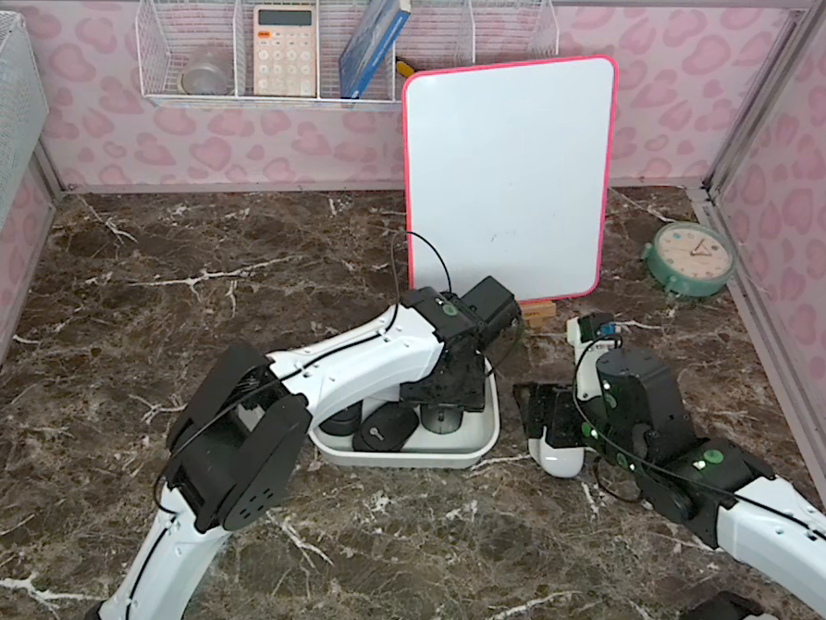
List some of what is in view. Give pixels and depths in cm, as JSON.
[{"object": "mint green alarm clock", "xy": [686, 260], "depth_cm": 109.0}]
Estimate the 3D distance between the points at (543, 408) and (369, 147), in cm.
60.3
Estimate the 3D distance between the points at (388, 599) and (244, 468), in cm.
38.8
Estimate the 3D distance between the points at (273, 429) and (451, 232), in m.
0.49
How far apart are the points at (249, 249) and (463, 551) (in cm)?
56.9
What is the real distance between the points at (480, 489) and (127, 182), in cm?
81.2
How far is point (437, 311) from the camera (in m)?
0.69
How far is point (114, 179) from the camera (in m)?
1.26
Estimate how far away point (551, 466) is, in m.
0.90
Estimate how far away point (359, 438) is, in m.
0.91
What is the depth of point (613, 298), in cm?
108.0
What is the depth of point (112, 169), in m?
1.25
